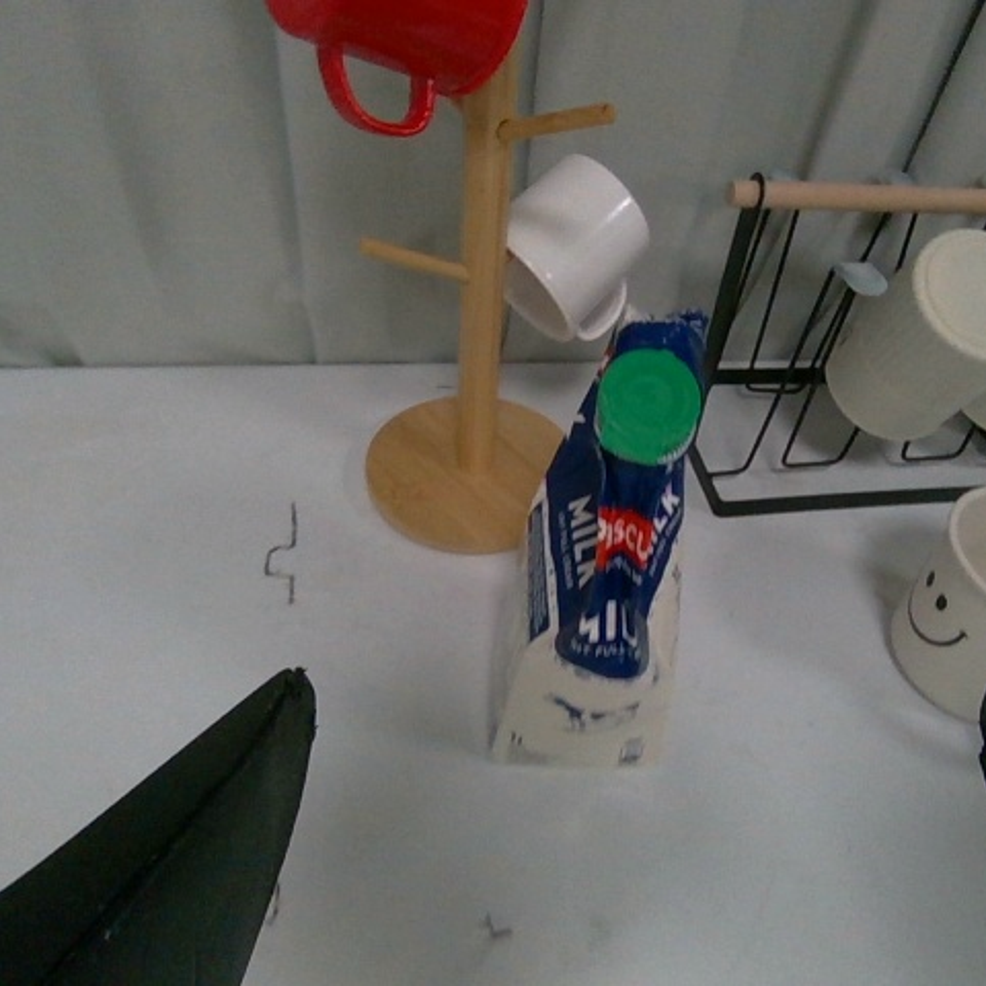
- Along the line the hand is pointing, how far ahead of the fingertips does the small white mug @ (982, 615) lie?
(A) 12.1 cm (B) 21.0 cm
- B
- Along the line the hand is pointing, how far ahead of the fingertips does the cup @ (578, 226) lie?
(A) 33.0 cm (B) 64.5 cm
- A
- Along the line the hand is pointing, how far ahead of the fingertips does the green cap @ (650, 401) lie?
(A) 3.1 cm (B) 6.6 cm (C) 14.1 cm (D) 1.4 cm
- C
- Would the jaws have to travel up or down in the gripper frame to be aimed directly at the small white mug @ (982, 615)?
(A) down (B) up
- A
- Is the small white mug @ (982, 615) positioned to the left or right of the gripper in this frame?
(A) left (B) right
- B
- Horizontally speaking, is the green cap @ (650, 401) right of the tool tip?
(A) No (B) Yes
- B
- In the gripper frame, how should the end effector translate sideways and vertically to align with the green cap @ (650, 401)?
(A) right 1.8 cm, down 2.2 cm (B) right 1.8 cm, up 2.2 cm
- A
